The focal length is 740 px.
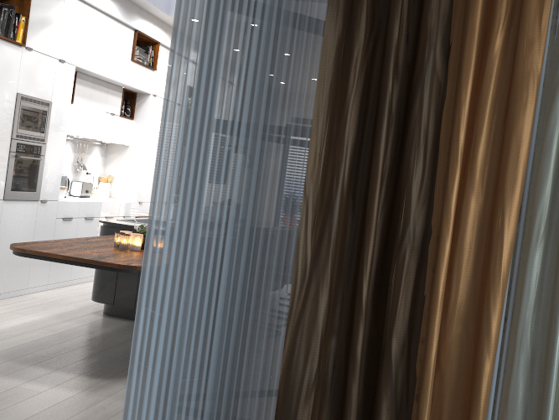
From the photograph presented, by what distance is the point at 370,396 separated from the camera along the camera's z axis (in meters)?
2.21

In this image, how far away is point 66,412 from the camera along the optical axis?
424 centimetres

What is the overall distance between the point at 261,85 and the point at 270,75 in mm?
40

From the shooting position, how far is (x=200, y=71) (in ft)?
7.91

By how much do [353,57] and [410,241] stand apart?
0.56 m

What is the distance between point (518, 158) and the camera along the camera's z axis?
6.85 feet

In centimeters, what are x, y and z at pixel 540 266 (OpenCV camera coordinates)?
(75, 16, 211)

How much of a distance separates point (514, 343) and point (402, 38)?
3.11 ft

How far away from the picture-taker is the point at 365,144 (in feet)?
7.22

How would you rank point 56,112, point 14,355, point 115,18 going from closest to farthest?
point 14,355, point 56,112, point 115,18

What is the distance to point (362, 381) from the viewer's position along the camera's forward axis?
2.23m

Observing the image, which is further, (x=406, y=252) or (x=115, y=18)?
(x=115, y=18)

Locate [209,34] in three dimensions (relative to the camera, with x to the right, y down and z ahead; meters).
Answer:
(-0.22, -0.57, 2.38)

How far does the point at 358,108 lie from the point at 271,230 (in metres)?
0.47

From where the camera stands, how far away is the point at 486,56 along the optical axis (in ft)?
7.01

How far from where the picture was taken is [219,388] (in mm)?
2377

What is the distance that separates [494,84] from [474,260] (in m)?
0.51

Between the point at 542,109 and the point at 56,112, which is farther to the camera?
the point at 56,112

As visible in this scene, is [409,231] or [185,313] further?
[185,313]

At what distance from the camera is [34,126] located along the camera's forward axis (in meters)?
7.48

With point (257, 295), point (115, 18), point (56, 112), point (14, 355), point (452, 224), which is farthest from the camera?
point (115, 18)

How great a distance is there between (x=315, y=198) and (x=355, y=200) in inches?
5.0

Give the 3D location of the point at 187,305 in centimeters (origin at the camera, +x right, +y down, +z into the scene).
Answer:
(-30, 31, 242)
